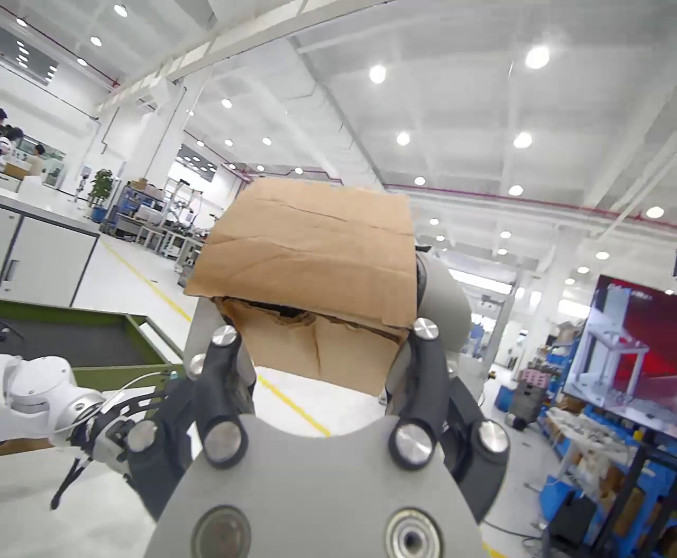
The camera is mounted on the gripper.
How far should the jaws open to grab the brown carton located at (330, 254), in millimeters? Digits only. 78
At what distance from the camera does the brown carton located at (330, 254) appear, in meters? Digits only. 0.09
